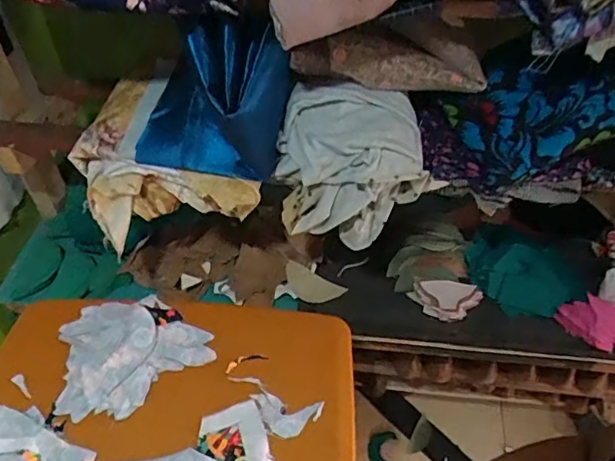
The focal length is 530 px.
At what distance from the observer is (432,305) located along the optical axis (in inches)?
33.44

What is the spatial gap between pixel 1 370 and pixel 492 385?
85.7cm

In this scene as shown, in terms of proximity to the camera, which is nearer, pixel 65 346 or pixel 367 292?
pixel 65 346

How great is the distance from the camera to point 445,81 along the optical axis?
0.699 metres

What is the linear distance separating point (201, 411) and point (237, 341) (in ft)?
0.325

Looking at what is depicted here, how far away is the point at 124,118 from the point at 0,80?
0.291 metres

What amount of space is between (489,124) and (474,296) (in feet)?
1.006

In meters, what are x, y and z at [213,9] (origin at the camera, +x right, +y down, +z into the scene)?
(-0.105, -0.247, 0.600)

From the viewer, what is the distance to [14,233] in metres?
1.036

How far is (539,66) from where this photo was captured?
0.583m

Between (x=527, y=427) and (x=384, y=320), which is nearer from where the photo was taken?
(x=384, y=320)

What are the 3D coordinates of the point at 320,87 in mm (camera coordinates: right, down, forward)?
(18, -187, 698)

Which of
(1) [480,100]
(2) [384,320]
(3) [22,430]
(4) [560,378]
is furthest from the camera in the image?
(4) [560,378]

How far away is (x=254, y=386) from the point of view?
67.7cm

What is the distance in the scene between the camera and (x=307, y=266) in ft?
3.012

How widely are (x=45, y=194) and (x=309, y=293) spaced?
543mm

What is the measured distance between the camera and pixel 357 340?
0.863 metres

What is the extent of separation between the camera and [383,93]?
0.694 meters

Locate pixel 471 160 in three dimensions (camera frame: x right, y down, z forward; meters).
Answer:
(0.210, -0.089, 0.681)

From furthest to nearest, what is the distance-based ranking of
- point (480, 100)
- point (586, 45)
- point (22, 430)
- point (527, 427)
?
point (527, 427)
point (480, 100)
point (22, 430)
point (586, 45)

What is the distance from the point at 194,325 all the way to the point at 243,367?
97mm

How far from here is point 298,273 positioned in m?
0.903

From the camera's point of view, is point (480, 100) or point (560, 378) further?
point (560, 378)
